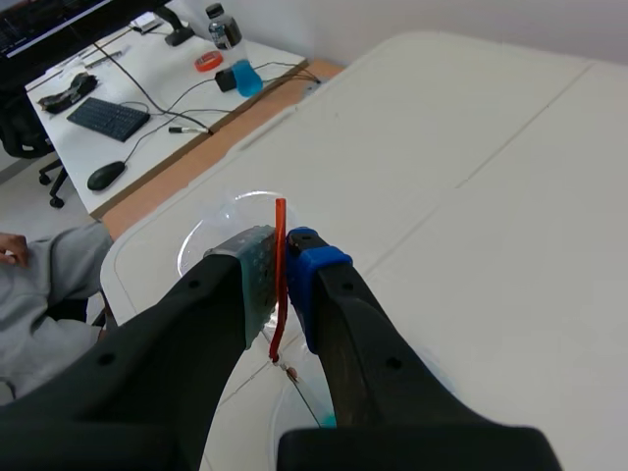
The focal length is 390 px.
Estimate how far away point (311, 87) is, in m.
0.98
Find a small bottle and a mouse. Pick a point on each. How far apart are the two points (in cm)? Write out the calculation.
Small bottle: at (226, 33), depth ≈ 90.8 cm
Mouse: at (105, 176), depth ≈ 95.8 cm
Offset across the image ≈ 45.9 cm
Depth offset = 95.8 − 90.8 = 5.0 cm
Straight-line distance = √(offset across the image² + depth offset²) = √(45.9² + 5.0²) = 46.2 cm
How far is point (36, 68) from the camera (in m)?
1.15
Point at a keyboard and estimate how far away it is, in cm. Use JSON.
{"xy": [119, 122], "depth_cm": 115.2}
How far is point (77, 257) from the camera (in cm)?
115.3
